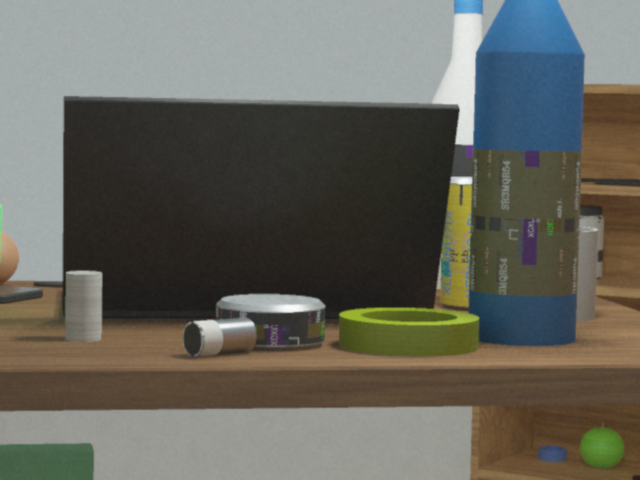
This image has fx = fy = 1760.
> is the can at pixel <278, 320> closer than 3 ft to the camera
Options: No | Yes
No
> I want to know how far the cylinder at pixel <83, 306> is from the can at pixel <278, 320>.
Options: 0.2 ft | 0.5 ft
0.5 ft
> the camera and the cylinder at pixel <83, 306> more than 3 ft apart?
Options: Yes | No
Yes
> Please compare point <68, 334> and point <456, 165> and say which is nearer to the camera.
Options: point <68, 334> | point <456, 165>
point <68, 334>
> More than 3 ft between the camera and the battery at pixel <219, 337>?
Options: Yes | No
Yes
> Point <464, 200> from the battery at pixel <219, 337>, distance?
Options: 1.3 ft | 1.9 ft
1.3 ft
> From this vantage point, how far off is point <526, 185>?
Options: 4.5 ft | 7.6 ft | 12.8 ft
4.5 ft
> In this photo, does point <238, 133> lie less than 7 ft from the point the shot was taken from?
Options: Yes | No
Yes
